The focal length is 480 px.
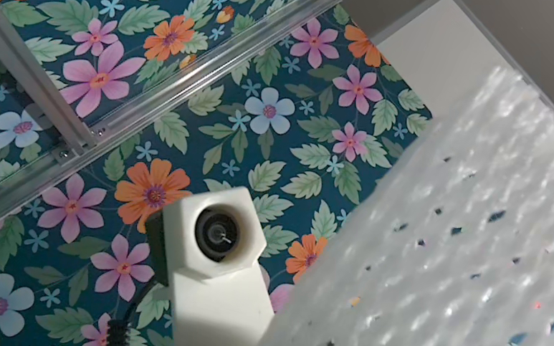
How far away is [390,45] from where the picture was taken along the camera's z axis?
0.984 m

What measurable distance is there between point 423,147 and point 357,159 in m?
0.766

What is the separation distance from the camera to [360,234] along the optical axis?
11.0 centimetres

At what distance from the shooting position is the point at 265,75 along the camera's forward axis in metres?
0.904

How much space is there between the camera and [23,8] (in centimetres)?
56.9

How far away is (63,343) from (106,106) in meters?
0.338

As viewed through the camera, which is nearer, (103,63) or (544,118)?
(544,118)

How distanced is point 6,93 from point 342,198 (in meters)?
0.495

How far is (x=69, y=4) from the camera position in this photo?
0.602 m

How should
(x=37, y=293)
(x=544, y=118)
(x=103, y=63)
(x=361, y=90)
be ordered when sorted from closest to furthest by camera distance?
1. (x=544, y=118)
2. (x=103, y=63)
3. (x=37, y=293)
4. (x=361, y=90)

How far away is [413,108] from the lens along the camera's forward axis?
0.902 meters

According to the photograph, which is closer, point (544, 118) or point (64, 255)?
point (544, 118)

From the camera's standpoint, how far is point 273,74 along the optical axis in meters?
0.906

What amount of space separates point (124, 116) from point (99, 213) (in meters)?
0.149

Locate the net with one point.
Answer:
(474, 335)

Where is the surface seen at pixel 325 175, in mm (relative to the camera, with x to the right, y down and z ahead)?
(91, 7, 857)

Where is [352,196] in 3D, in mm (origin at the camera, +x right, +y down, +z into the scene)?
(139, 41, 849)

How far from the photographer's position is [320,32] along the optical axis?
93.5 cm
